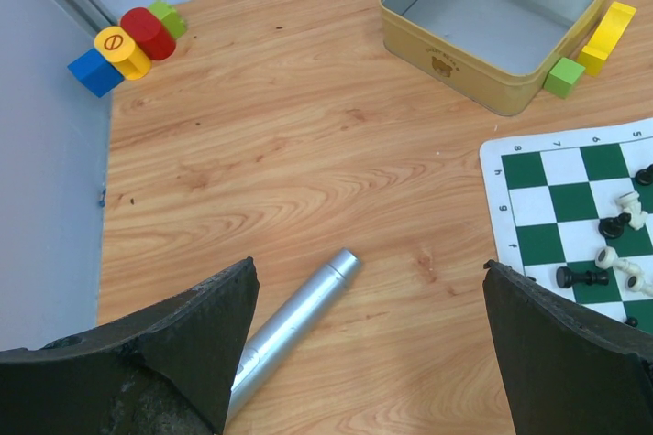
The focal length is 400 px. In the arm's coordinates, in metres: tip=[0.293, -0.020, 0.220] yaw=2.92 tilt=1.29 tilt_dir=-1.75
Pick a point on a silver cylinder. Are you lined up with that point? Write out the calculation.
Silver cylinder: pixel (294, 318)
Spot straight below the gripper: (408, 337)
Gap right in the picture ≈ -0.091 m
Gap up in the picture ≈ 0.012 m
Picture right, in the arm's axes = (cos(yaw), sin(yaw)) = (cos(2.92), sin(2.92)) = (-0.976, 0.220)
Picture up, in the arm's axes = (-sin(yaw), cos(yaw)) = (-0.220, -0.976)
Move = gap right × picture right + gap up × picture up = -0.091 × (-0.976, 0.220) + 0.012 × (-0.220, -0.976) = (0.086, -0.032) m
Goal = tip + move = (0.293, -0.020) + (0.086, -0.032) = (0.379, -0.052) m
Length of the move = √(0.086² + (-0.032)²) = 0.092 m
Lined up (within 0.02 m)? 0.092 ≥ 0.02, so no
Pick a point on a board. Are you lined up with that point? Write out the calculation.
Board: pixel (557, 174)
Spot straight below the gripper: (408, 337)
Gap right in the picture ≈ 0.145 m
Gap up in the picture ≈ 0.145 m
Picture right, in the arm's axes = (cos(yaw), sin(yaw)) = (cos(2.92), sin(2.92)) = (-0.976, 0.220)
Picture up, in the arm's axes = (-sin(yaw), cos(yaw)) = (-0.220, -0.976)
Move = gap right × picture right + gap up × picture up = 0.145 × (-0.976, 0.220) + 0.145 × (-0.220, -0.976) = (-0.173, -0.110) m
Goal = tip + move = (0.293, -0.020) + (-0.173, -0.110) = (0.120, -0.130) m
Length of the move = √((-0.173)² + (-0.110)²) = 0.205 m
Lined up (within 0.02 m)? 0.205 ≥ 0.02, so no
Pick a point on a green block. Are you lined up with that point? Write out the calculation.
Green block: pixel (565, 75)
Spot straight below the gripper: (408, 337)
Gap right in the picture ≈ 0.161 m
Gap up in the picture ≈ 0.239 m
Picture right, in the arm's axes = (cos(yaw), sin(yaw)) = (cos(2.92), sin(2.92)) = (-0.976, 0.220)
Picture up, in the arm's axes = (-sin(yaw), cos(yaw)) = (-0.220, -0.976)
Move = gap right × picture right + gap up × picture up = 0.161 × (-0.976, 0.220) + 0.239 × (-0.220, -0.976) = (-0.210, -0.198) m
Goal = tip + move = (0.293, -0.020) + (-0.210, -0.198) = (0.083, -0.218) m
Length of the move = √((-0.210)² + (-0.198)²) = 0.289 m
Lined up (within 0.02 m)? 0.289 ≥ 0.02, so no
